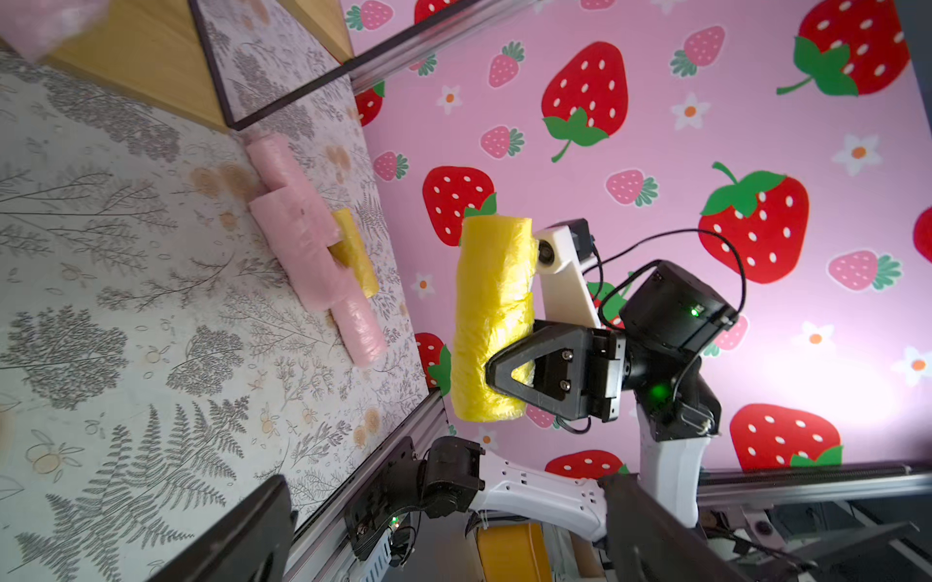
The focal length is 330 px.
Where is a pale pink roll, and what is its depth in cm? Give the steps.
Position in the image: (360, 330)
Edge pixels: (339, 328), (373, 312)
Span in pixels = sqrt((373 - 339)^2 + (328 - 312)^2) = 38 px
Real span: about 5.2 cm
Depth = focal length * real span / span in pixels = 330 * 5.2 / 38 = 45.2 cm
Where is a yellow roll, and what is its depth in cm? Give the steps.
Position in the image: (496, 243)
Edge pixels: (487, 421), (501, 216)
Span in pixels = sqrt((501 - 487)^2 + (421 - 216)^2) = 205 px
Real span: about 12.7 cm
Depth = focal length * real span / span in pixels = 330 * 12.7 / 205 = 20.4 cm
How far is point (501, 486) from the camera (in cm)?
44.5
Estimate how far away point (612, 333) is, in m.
0.24
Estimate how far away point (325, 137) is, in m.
0.57
